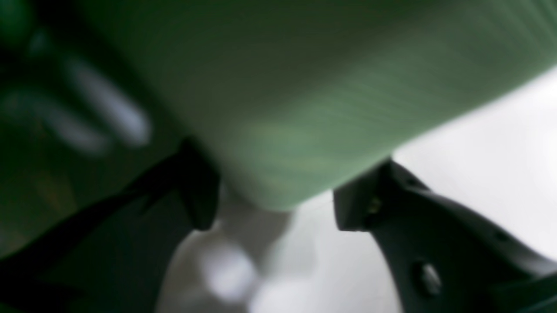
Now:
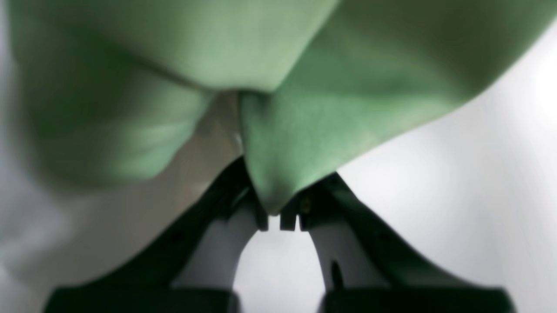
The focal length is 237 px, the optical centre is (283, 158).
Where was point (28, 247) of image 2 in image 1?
out of view
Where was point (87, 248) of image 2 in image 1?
out of view
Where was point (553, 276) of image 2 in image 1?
out of view
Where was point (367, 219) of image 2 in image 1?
on the gripper
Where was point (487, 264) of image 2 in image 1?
out of view
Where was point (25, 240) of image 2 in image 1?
out of view
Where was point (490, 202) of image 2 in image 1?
out of view
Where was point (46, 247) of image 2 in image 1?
out of view
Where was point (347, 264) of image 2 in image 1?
on the gripper
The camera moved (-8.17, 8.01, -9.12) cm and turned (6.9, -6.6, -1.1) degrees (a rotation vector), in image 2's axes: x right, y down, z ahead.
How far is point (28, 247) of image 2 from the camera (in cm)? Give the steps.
Same point in image 1: out of view, so can't triangulate
Depth ≈ 12.1 cm
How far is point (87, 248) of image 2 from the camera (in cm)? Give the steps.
Same point in image 1: out of view, so can't triangulate
Depth ≈ 12.6 cm
